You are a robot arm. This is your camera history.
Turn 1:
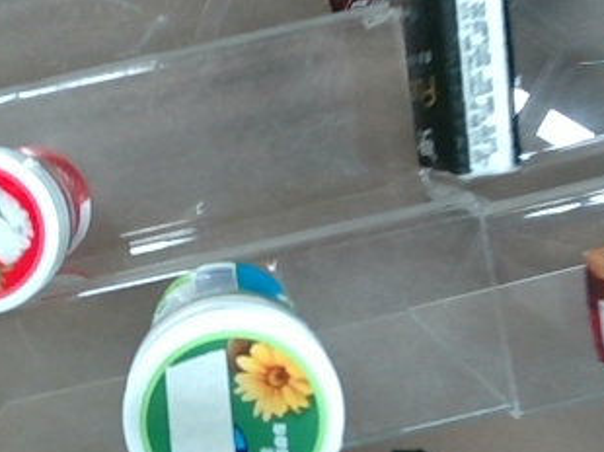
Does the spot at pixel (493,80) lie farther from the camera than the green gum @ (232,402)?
yes

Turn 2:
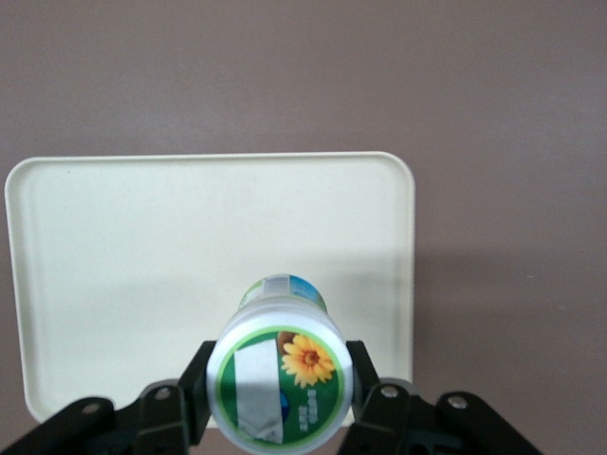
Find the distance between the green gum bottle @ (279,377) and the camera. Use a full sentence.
The image puts the green gum bottle @ (279,377) at a depth of 12.8 cm.

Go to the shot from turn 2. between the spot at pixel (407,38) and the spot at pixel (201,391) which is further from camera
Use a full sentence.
Between the spot at pixel (407,38) and the spot at pixel (201,391), the greater distance from the camera belongs to the spot at pixel (407,38).

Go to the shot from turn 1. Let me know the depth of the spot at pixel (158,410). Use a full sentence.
Seen from the camera, the spot at pixel (158,410) lies at a depth of 18.1 cm.

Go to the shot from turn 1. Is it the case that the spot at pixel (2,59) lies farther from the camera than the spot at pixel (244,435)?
yes

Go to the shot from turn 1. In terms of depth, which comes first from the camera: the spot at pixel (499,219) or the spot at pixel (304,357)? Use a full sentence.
The nearer to the camera, of the spot at pixel (499,219) and the spot at pixel (304,357), is the spot at pixel (304,357).

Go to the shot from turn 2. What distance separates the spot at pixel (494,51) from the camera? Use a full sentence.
In camera coordinates, the spot at pixel (494,51) has a depth of 33.6 cm.

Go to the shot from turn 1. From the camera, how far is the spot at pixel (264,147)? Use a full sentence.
The image puts the spot at pixel (264,147) at a depth of 34.9 cm.

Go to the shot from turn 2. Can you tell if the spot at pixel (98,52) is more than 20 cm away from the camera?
yes

